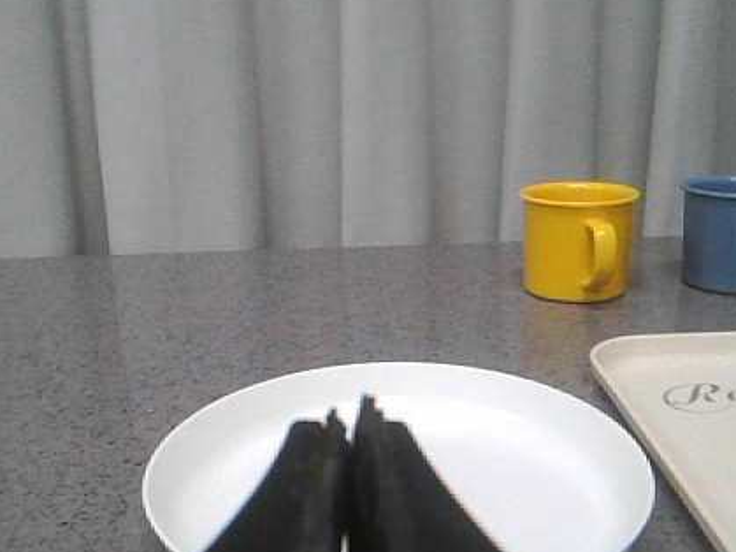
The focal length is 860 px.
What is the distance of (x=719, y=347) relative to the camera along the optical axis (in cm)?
46.0

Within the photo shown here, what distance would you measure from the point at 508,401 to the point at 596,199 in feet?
0.810

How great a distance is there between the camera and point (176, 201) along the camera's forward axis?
719 millimetres

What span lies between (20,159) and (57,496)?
43.0 centimetres

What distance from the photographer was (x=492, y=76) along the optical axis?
2.320ft

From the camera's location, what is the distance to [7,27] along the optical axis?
0.673 meters

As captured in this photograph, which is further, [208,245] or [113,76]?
[208,245]

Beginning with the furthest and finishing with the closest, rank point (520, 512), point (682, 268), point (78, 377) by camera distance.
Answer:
point (682, 268)
point (78, 377)
point (520, 512)

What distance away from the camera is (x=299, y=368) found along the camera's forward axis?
1.555 ft

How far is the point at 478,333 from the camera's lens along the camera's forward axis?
51.9 cm

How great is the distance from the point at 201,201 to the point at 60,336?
0.215 meters

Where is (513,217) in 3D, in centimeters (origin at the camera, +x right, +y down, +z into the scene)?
(12.3, -5.0, 73.2)

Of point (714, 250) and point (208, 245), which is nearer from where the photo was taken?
point (714, 250)

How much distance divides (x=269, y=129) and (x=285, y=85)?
0.039 meters

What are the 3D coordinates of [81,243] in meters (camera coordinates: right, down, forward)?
(-0.247, -0.028, 0.740)

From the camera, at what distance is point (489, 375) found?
16.03 inches

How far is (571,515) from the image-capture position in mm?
320

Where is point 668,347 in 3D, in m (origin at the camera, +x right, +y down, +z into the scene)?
(0.158, 0.038, 0.459)

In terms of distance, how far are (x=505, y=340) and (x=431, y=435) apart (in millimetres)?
131

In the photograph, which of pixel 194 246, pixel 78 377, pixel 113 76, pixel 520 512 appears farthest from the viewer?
pixel 194 246

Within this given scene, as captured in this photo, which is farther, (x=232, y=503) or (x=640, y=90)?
(x=640, y=90)

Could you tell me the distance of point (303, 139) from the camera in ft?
2.360

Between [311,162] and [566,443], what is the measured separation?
417 mm
